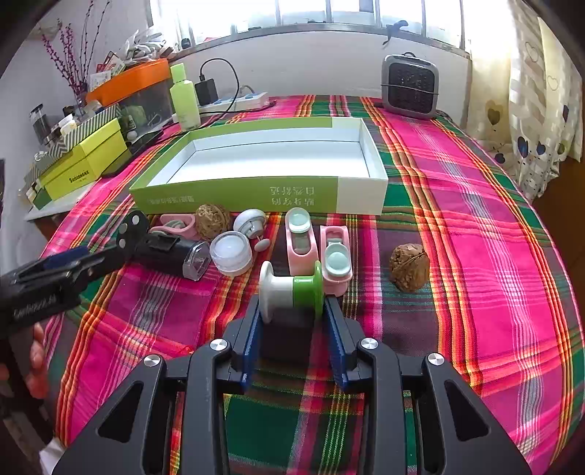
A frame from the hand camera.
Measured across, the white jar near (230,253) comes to 2.6 cm.
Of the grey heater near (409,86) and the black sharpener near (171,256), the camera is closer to the black sharpener.
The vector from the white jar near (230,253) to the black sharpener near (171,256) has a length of 4.4 cm.
